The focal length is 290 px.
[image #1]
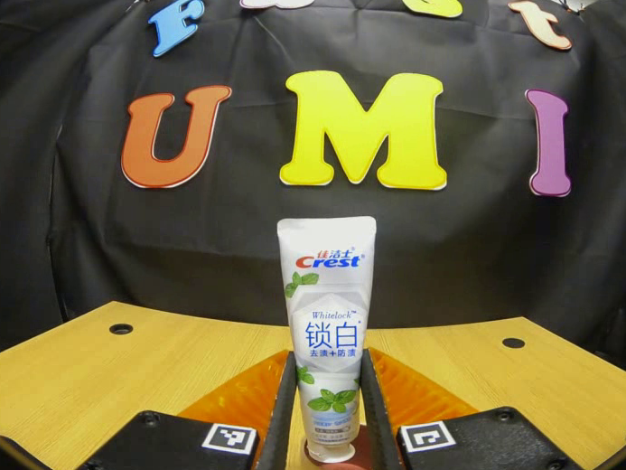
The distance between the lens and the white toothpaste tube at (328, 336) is one hundred nine millimetres.
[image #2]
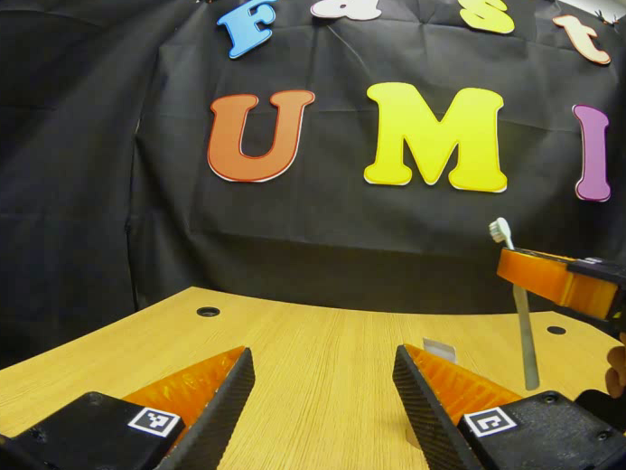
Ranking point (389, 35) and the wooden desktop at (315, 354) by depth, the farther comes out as point (389, 35).
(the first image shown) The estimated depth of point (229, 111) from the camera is five hundred eighty-one millimetres.
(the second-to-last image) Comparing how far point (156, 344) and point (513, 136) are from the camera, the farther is point (513, 136).
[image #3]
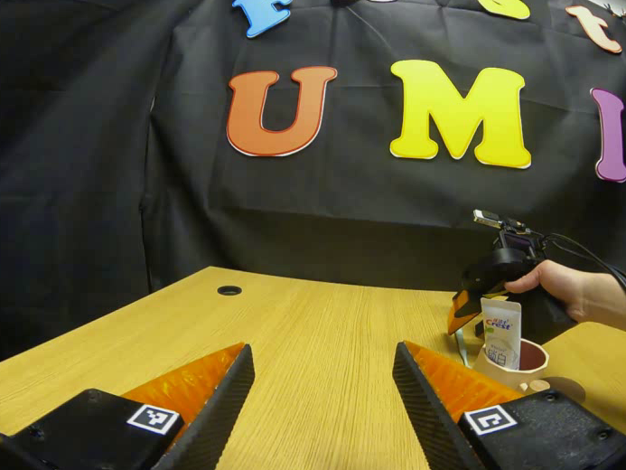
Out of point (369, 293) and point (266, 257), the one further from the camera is point (266, 257).
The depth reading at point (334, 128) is six hundred forty-one millimetres.
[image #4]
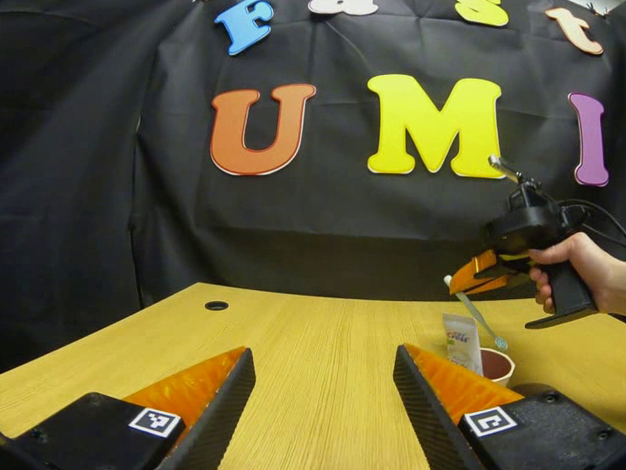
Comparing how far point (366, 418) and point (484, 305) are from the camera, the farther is point (484, 305).
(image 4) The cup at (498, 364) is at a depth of two hundred twenty-seven millimetres.
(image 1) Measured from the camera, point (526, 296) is five hundred forty-one millimetres away.
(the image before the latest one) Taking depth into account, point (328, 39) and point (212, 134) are four hundred thirty-one millimetres apart.
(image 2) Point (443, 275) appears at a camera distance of six hundred twenty-three millimetres.
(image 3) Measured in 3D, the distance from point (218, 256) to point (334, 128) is four hundred eighty-three millimetres.
